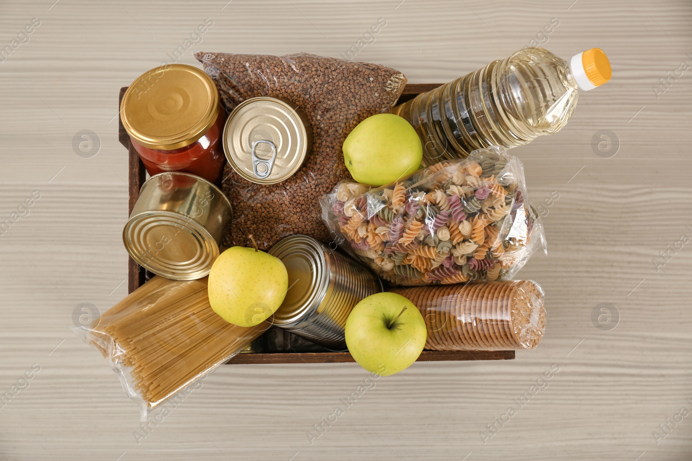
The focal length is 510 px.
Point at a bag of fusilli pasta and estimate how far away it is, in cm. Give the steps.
Pixel: (440, 222)
Endpoints: (330, 229), (538, 216)
Size in pixels = √((538 - 330)² + (229 - 216)²) = 208 px
Physical size ≈ 18.8 cm
Distance = focal length × physical size / size in pixels = 510 × 18.8 / 208 = 46.1 cm
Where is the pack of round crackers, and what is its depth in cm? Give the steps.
Pixel: (480, 314)
Endpoints: (392, 291), (544, 317)
Size in pixels = √((544 - 392)² + (317 - 291)²) = 154 px
Physical size ≈ 14.1 cm
Distance = focal length × physical size / size in pixels = 510 × 14.1 / 154 = 46.7 cm
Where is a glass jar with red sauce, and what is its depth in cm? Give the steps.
Pixel: (176, 121)
Endpoints: (148, 71), (214, 183)
Size in pixels = √((214 - 148)² + (183 - 71)²) = 130 px
Physical size ≈ 11.7 cm
Distance = focal length × physical size / size in pixels = 510 × 11.7 / 130 = 45.9 cm
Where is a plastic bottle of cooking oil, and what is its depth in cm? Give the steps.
Pixel: (502, 101)
Endpoints: (417, 131), (608, 66)
Size in pixels = √((608 - 417)² + (131 - 66)²) = 202 px
Physical size ≈ 18.9 cm
Distance = focal length × physical size / size in pixels = 510 × 18.9 / 202 = 47.7 cm
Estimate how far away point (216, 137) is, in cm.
48.4
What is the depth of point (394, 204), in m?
0.46
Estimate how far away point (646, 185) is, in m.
0.60
